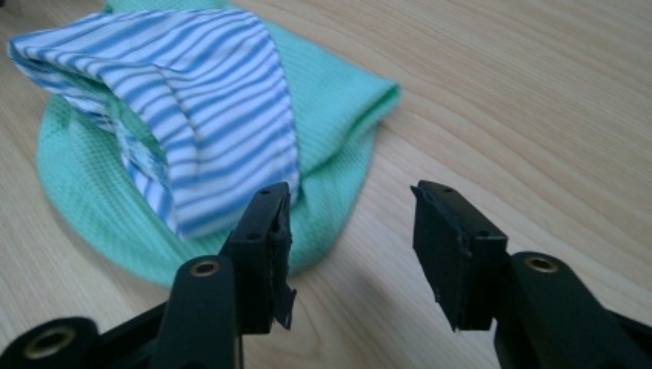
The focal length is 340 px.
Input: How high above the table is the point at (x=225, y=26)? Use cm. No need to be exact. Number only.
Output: 2
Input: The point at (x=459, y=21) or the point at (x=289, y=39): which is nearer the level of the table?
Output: point at (x=459, y=21)
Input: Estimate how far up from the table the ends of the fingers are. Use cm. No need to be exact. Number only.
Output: 3
